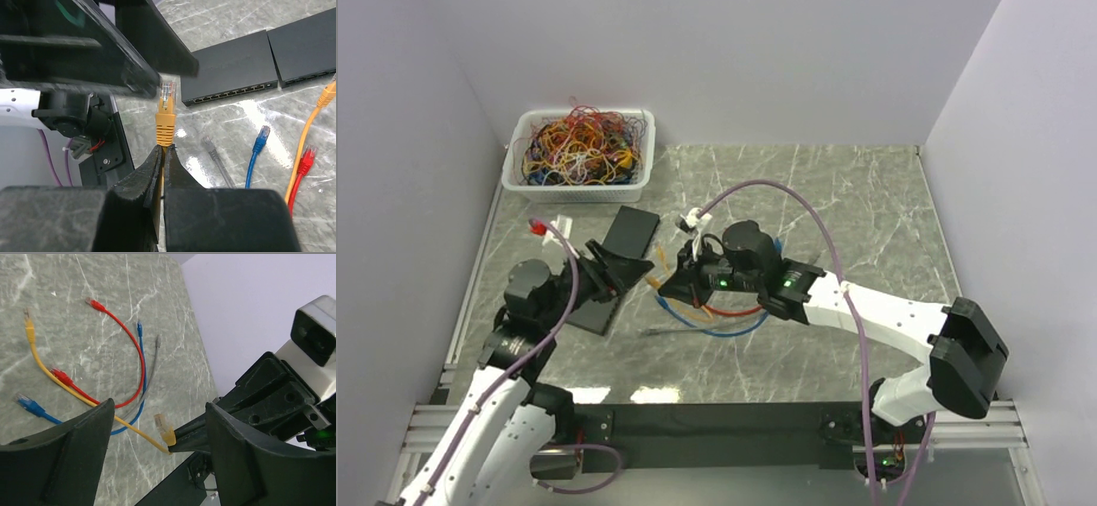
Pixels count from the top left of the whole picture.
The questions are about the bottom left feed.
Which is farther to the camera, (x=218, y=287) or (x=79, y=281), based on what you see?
(x=218, y=287)

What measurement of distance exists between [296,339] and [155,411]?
0.375m

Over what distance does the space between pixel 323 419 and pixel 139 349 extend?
0.410 meters

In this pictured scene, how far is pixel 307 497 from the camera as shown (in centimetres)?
4.6

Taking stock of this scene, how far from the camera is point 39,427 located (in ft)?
0.952

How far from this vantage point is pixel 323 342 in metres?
0.152

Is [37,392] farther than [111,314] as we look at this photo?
No

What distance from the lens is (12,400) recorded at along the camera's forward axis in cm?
27.3

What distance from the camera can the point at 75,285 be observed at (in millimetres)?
404

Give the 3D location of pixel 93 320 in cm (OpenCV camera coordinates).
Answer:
(-15.1, -12.4, 41.7)

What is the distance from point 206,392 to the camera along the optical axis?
758 mm

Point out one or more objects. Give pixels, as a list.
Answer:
- yellow cable (36, 353)
- red cable (139, 353)
- blue cable (141, 338)
- grey cable (155, 358)

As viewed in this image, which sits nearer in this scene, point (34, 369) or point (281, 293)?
point (34, 369)

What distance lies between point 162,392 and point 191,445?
365 mm

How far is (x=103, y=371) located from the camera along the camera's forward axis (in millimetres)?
407

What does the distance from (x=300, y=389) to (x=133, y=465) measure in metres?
0.339

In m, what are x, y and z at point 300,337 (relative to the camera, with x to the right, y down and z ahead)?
(0.109, -0.036, 0.166)

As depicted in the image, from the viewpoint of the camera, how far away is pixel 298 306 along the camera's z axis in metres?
0.673
